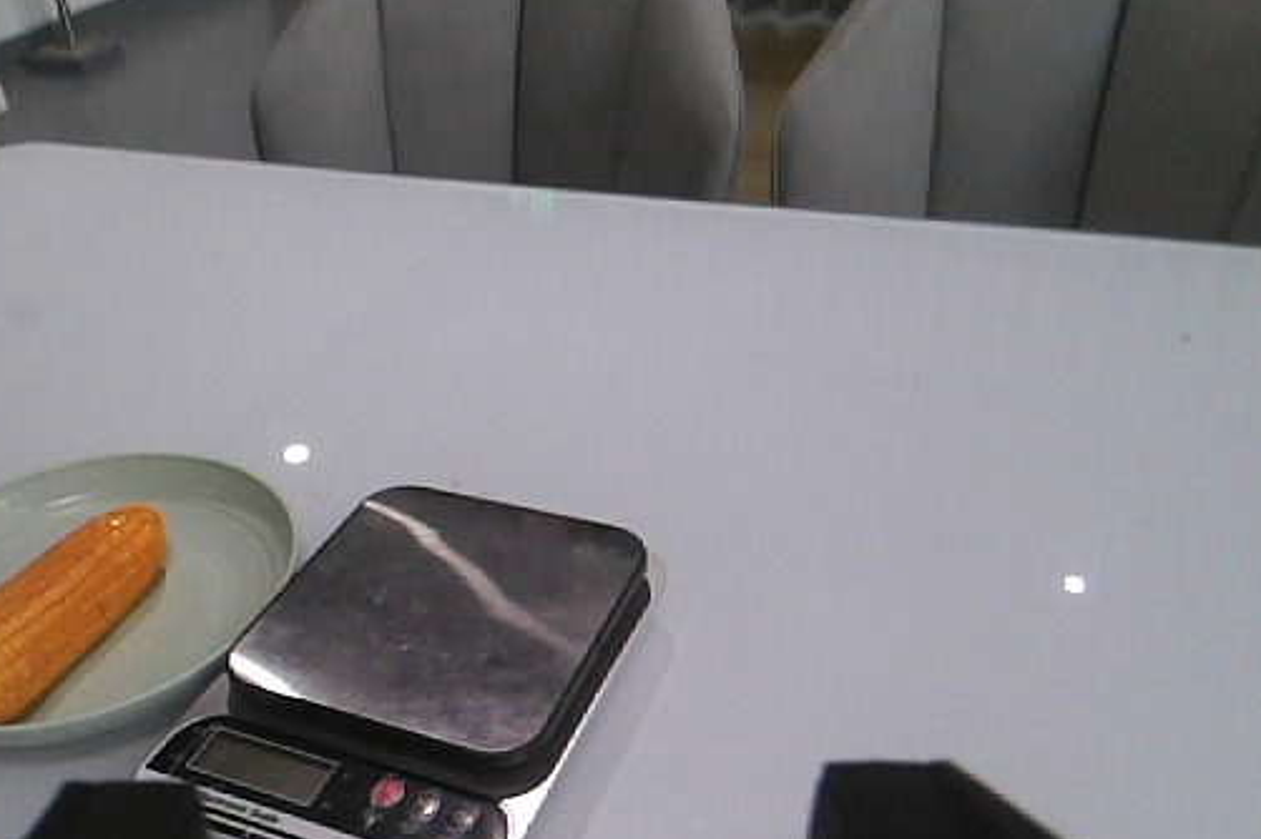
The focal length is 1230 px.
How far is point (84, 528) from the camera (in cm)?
55.4
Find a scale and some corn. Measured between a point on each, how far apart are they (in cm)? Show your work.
Scale: pixel (378, 742), depth ~ 45.0 cm
Corn: pixel (21, 639), depth ~ 50.1 cm
Offset in the image plane ~ 15.1 cm
Depth offset = 50.1 - 45.0 = 5.1 cm
Total distance = sqrt(offset in the image plane**2 + depth offset**2) = sqrt(15.1**2 + 5.1**2) = 15.9 cm
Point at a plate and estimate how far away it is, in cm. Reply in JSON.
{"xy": [232, 541], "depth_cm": 59.6}
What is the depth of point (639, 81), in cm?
114.3
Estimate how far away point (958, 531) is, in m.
0.572
